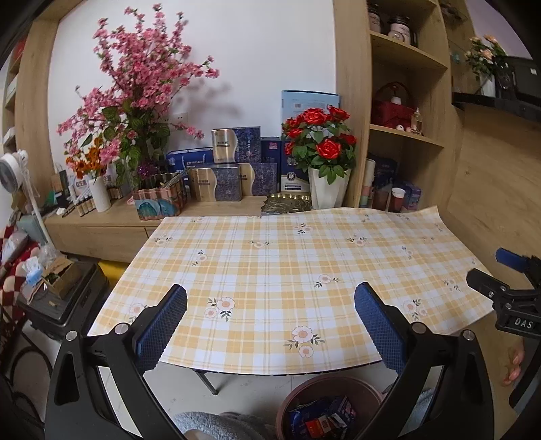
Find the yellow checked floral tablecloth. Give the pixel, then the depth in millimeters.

(304, 271), 506mm

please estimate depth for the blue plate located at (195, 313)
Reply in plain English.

I can't see the blue plate here.

